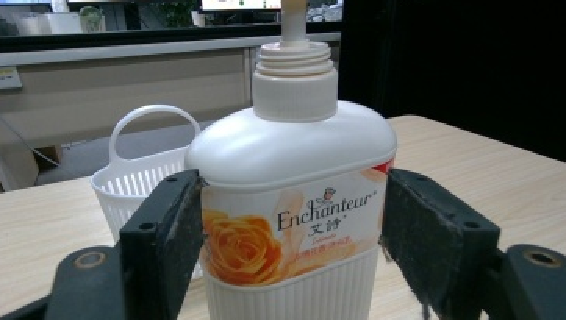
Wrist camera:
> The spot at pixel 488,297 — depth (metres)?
0.067 m
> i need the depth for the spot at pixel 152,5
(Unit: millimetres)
1738 mm
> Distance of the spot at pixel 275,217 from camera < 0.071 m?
no
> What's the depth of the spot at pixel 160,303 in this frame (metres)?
0.069 m
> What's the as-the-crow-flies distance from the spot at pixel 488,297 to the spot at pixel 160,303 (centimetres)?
6.6 cm
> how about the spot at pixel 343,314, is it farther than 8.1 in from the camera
no
